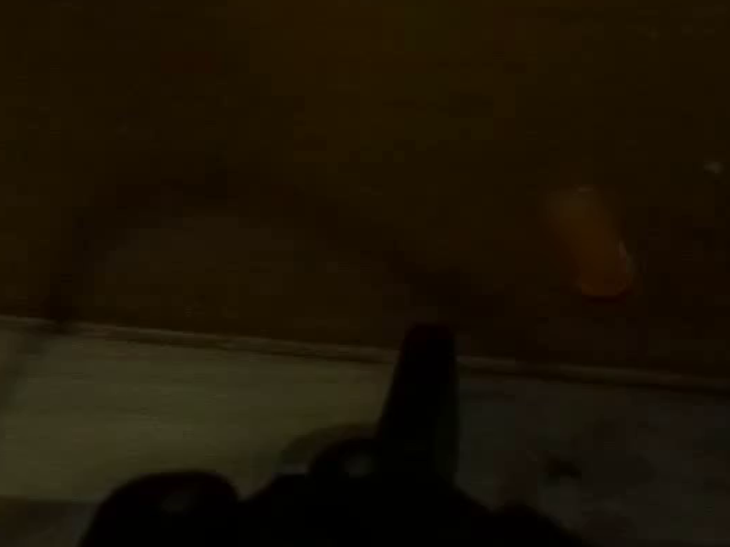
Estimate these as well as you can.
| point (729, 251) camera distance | 21 centimeters |
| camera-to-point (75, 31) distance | 19 centimeters |
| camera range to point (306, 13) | 18 centimeters |
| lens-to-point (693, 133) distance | 19 centimeters |
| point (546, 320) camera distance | 23 centimeters |
